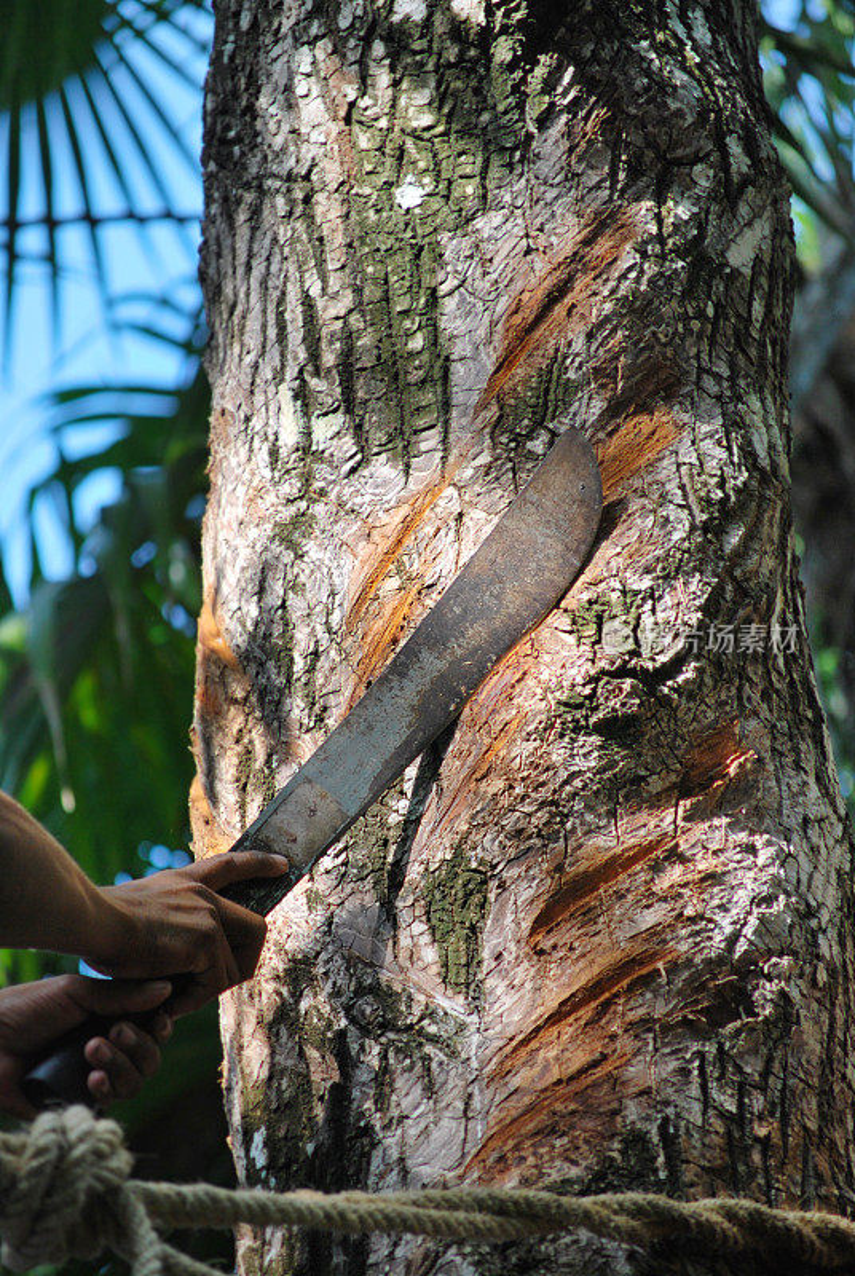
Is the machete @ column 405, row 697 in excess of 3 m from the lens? Nope.
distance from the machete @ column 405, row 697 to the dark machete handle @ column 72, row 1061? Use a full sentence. The 3D distance between the machete @ column 405, row 697 and the dark machete handle @ column 72, row 1061 comes to 0.322 m.
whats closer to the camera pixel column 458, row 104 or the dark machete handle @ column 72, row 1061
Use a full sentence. In the comparison between pixel column 458, row 104 and the dark machete handle @ column 72, row 1061, the closer to the camera is the dark machete handle @ column 72, row 1061.
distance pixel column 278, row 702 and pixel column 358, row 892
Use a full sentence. The distance from pixel column 278, row 702 to pixel column 358, row 892 is 0.165 m.
